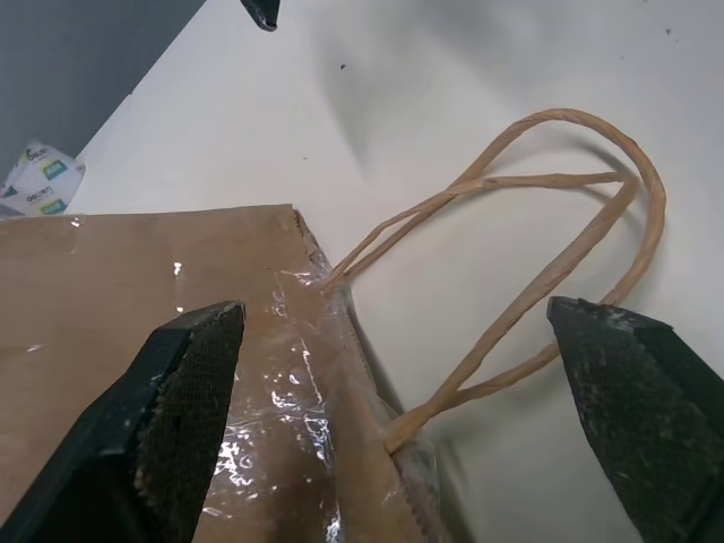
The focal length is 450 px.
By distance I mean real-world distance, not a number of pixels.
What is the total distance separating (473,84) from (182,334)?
146mm

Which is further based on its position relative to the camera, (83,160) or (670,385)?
(83,160)

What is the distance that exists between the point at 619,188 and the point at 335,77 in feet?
0.57

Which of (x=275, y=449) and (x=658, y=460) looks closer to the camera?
(x=658, y=460)

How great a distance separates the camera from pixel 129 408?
0.06m

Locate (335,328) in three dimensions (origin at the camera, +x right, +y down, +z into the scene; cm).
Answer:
(-0.9, 1.9, 15.1)

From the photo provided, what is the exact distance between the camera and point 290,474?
0.383 feet

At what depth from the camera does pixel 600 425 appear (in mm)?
80

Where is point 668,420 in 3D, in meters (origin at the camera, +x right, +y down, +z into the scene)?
(0.044, 0.021, 0.064)

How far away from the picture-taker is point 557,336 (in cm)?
9.5

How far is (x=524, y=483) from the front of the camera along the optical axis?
99 mm

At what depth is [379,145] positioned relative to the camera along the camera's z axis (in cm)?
19.3

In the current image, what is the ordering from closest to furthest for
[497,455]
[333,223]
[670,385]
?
1. [670,385]
2. [497,455]
3. [333,223]

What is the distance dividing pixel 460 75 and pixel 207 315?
0.14m

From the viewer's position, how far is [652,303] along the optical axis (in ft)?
0.34

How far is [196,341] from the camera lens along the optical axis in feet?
0.25

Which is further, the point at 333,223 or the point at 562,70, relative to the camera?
the point at 333,223

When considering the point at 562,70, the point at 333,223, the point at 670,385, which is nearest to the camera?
the point at 670,385

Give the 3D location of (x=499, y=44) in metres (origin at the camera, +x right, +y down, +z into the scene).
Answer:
(0.053, -0.089, 0.171)

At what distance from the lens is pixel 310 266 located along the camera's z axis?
0.573 feet

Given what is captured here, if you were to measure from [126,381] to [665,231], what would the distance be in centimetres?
11.9

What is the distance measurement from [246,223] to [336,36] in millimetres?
146
